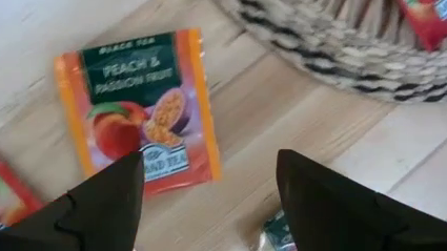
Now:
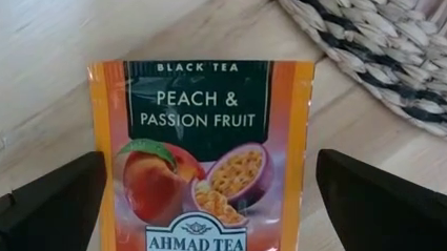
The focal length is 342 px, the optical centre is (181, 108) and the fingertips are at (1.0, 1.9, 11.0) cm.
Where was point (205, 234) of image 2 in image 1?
[159, 157]
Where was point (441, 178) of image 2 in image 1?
[338, 117]
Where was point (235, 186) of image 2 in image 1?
[170, 118]
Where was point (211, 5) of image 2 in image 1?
out of view
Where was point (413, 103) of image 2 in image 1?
[311, 61]
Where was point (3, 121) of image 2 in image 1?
[15, 85]
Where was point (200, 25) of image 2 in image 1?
[154, 10]
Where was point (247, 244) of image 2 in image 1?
[187, 155]
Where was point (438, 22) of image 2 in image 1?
[322, 3]
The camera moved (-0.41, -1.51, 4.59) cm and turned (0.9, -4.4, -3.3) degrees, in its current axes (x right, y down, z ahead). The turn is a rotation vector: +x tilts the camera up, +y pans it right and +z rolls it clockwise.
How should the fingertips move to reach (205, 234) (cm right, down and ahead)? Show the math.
Same point in image 1: (159, 157)
Lens distortion: small
Without the rotation = (159, 157) rotated by (-0.9, 4.4, 3.3) degrees = (182, 162)
Shift in y = 162 − 234 = -72 px
Pixels from centre = 162 − 108 = 54 px
Depth = (focal length × move down − pixels from centre × move ahead) ÷ shift = (342 × (-1.51) − 54 × 4.59) ÷ (-72) = (-516.42 − 247.86) ÷ (-72) = -764.28 ÷ (-72) = 10.6 cm
Right of the camera = (x − centre x) × depth ÷ focal length = (205 − 181) × 10.6 ÷ 342 = 0.7 cm
Down from the camera = (y − centre y) × depth ÷ focal length = (234 − 108) × 10.6 ÷ 342 = 3.9 cm
From the fingertips = (right, down, depth) − fingertips = (0.7, 3.9, 10.6) − (1.0, 1.9, 11.0) = (-0.3, 2.0, -0.4) cm
Would the fingertips close on that exact spot? maybe
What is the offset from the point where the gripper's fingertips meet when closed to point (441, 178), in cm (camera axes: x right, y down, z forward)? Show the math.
Same point in image 1: (338, 117)
Lens distortion: small
Without the rotation = (338, 117) rotated by (-0.9, 4.4, 3.3) degrees = (370, 133)
Shift in x = 370 − 441 = -71 px
Pixels from centre = 370 − 181 = 189 px
Depth = (focal length × move right − pixels from centre × move ahead) ÷ shift = (342 × (-0.41) − 189 × 4.59) ÷ (-71) = (-140.22 − 867.51) ÷ (-71) = -1007.73 ÷ (-71) = 14.2 cm
Right of the camera = (x − centre x) × depth ÷ focal length = (441 − 181) × 14.2 ÷ 342 = 10.8 cm
Down from the camera = (y − centre y) × depth ÷ focal length = (178 − 108) × 14.2 ÷ 342 = 2.9 cm
From the fingertips = (right, down, depth) − fingertips = (10.8, 2.9, 14.2) − (1.0, 1.9, 11.0) = (9.8, 1.0, 3.2) cm
Would the fingertips close on that exact spot? no
